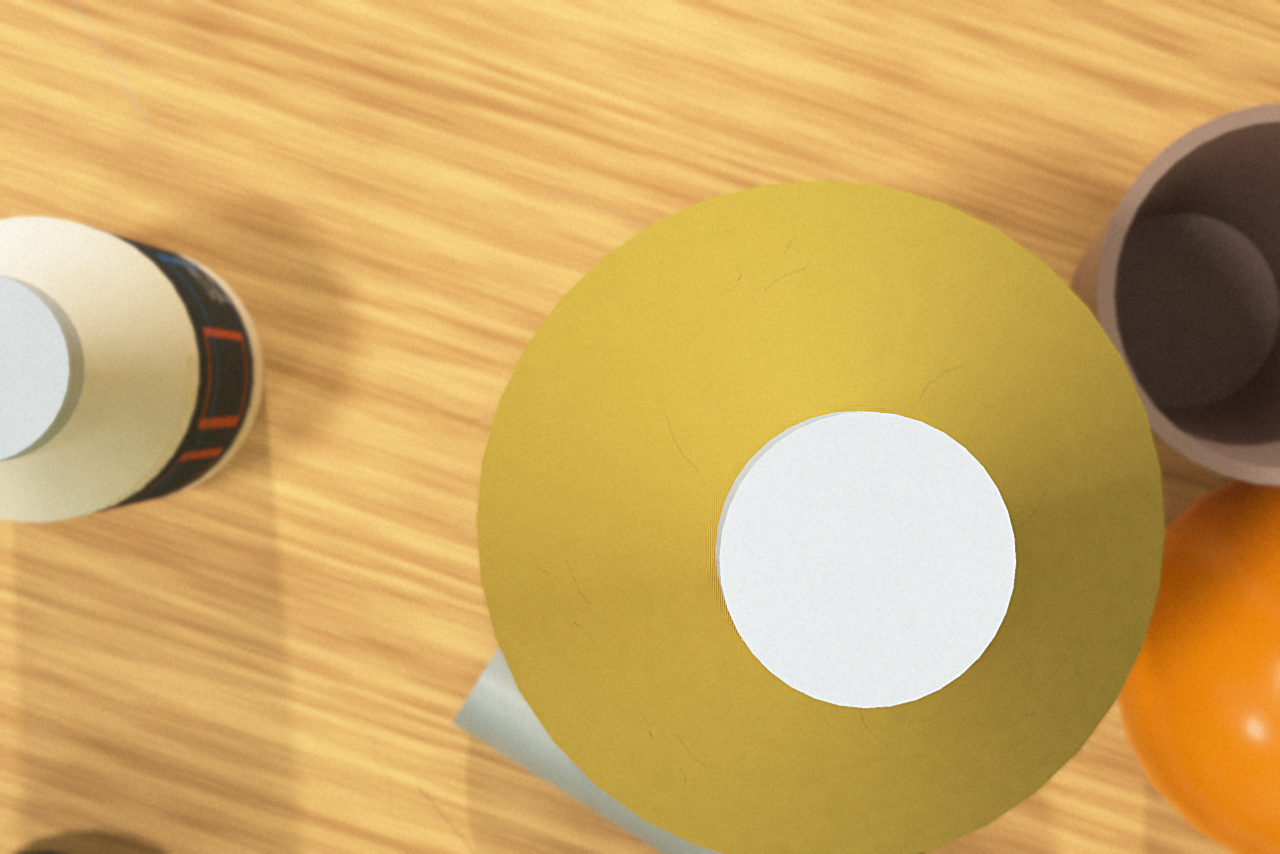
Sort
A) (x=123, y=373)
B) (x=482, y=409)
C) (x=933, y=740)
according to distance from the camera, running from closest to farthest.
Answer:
(x=933, y=740) → (x=123, y=373) → (x=482, y=409)

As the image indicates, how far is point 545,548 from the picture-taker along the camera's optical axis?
0.36 m

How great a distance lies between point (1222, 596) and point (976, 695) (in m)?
0.22

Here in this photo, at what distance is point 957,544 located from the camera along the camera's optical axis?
299 millimetres

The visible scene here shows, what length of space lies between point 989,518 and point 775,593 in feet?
0.07

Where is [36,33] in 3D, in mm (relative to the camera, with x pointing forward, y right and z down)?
(609, -124, -81)

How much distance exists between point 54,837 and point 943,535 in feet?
1.16

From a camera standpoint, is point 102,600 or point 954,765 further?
point 102,600

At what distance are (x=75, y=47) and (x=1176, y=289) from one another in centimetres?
23.2

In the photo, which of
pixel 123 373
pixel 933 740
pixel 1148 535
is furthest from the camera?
pixel 123 373

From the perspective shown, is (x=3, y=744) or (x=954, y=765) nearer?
(x=954, y=765)

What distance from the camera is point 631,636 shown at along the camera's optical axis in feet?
1.13

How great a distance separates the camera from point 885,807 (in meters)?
0.36

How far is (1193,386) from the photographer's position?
60.6cm

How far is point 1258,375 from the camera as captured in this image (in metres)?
0.60

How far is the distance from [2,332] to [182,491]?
0.15 m

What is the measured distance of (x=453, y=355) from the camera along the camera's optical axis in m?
0.61

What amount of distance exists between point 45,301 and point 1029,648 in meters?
0.19

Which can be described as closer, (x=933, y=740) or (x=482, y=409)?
(x=933, y=740)

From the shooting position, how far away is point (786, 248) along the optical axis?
0.36 m

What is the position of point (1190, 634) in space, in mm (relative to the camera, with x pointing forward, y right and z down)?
(549, 102, 39)

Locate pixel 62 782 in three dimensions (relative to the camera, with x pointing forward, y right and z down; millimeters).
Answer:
(611, -119, 73)

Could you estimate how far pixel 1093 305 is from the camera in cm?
51.7
